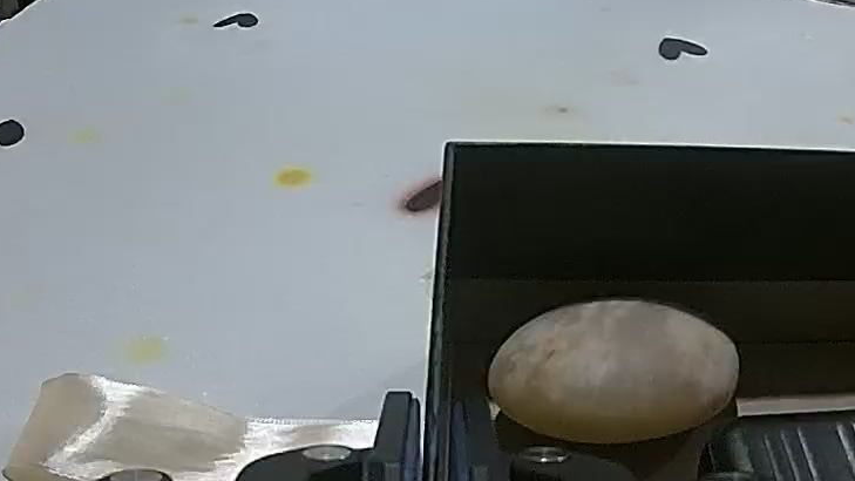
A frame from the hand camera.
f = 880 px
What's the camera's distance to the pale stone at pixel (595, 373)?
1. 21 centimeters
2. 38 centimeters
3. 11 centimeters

1

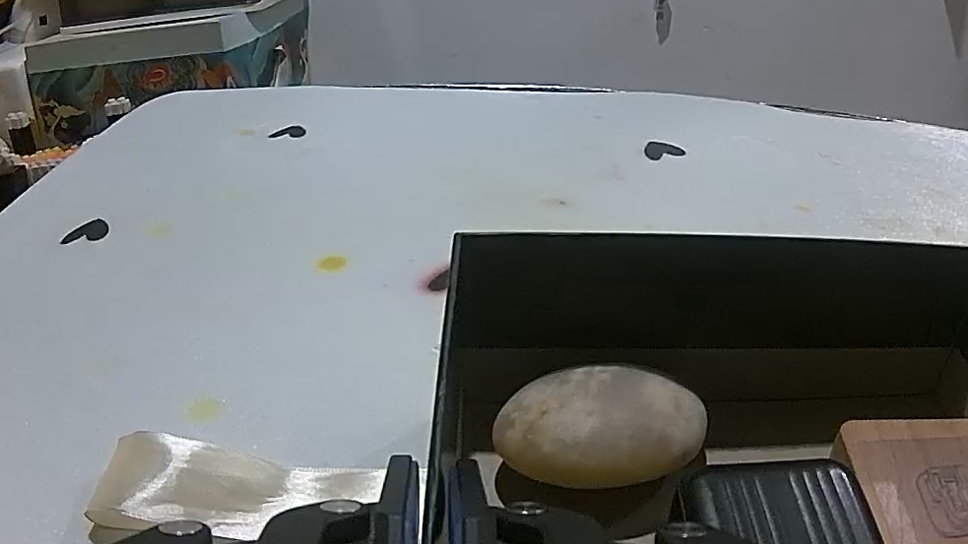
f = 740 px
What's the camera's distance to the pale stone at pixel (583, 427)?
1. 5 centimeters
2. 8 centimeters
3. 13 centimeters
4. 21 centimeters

4

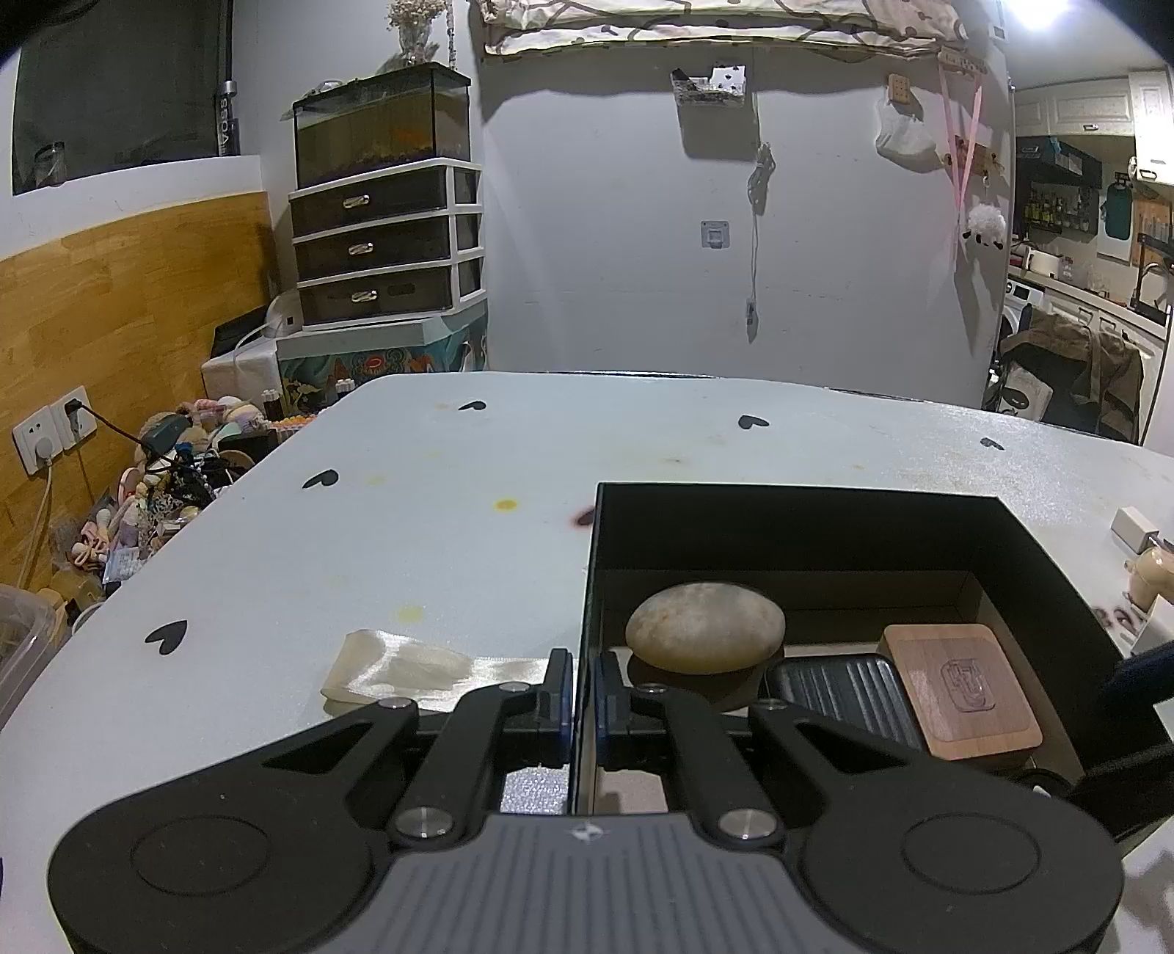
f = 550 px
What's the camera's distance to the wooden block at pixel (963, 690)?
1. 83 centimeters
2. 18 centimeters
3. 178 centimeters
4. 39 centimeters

2

